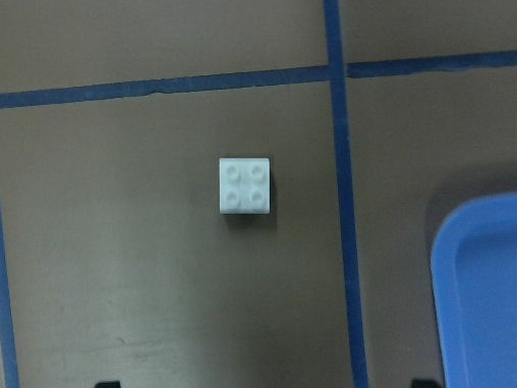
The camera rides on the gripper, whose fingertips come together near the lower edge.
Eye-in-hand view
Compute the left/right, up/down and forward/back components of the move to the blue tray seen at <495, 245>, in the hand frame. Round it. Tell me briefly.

I'd say 16 cm right, 2 cm up and 16 cm forward.

